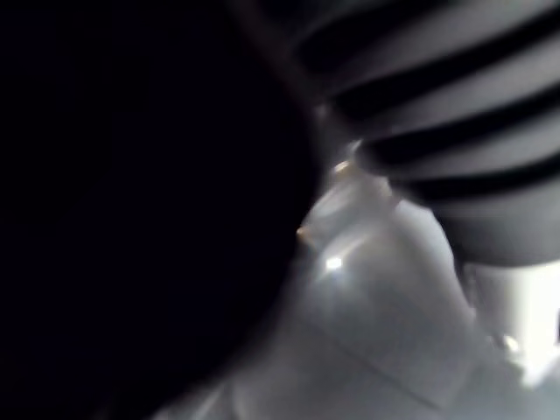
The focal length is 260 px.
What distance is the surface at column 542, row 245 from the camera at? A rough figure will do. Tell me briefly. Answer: Depth: 7 cm.
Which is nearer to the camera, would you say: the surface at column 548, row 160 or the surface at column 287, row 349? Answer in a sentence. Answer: The closer one is the surface at column 548, row 160.
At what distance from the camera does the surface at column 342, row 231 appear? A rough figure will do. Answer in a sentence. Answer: It's about 27 cm away.
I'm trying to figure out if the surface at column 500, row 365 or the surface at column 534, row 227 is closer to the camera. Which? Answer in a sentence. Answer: The surface at column 534, row 227 is the nearer one.
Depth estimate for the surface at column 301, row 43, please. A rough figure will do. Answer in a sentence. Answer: I'd say 6 cm.
